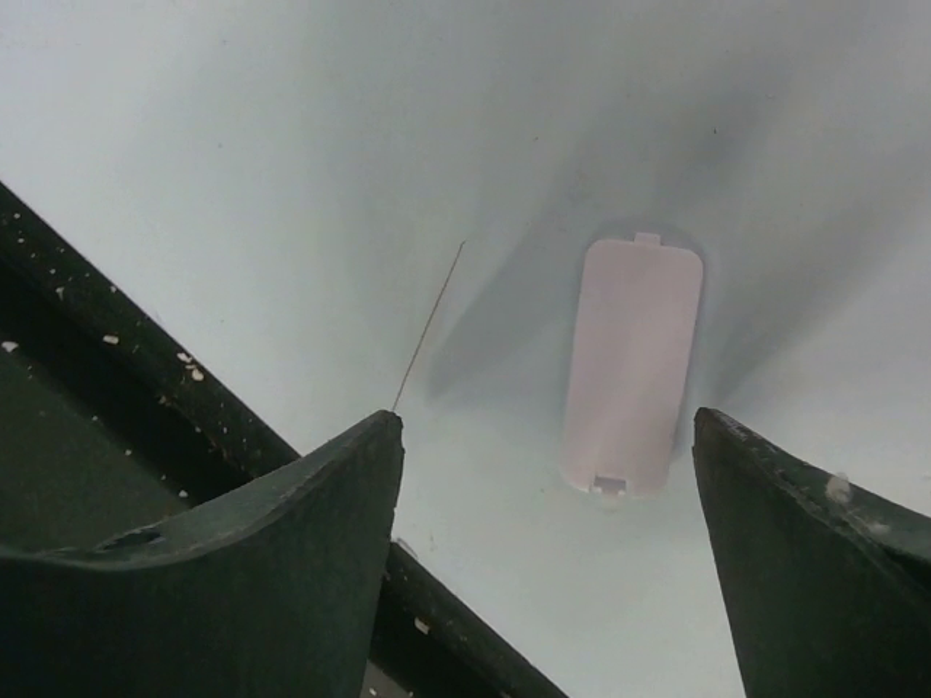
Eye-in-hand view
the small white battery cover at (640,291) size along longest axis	67 millimetres
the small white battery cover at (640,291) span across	28 millimetres
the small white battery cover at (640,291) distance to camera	149 millimetres
